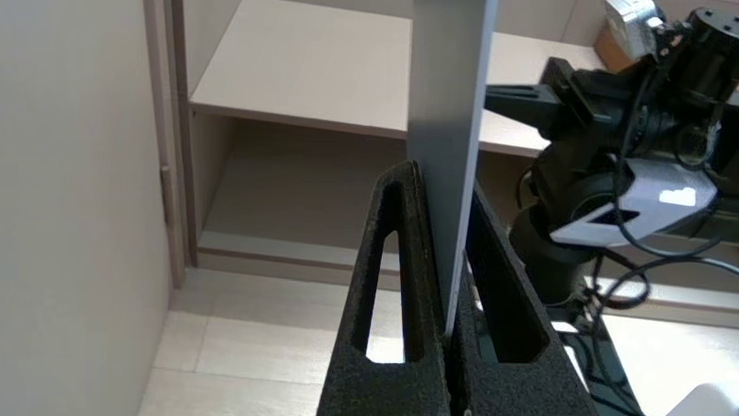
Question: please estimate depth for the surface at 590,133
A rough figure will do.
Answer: 45 centimetres.

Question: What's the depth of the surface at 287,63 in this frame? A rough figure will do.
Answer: 112 centimetres.

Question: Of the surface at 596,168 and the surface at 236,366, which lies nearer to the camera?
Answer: The surface at 596,168.

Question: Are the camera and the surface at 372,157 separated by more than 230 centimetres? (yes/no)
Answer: No.

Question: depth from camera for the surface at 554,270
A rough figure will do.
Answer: 55 centimetres.

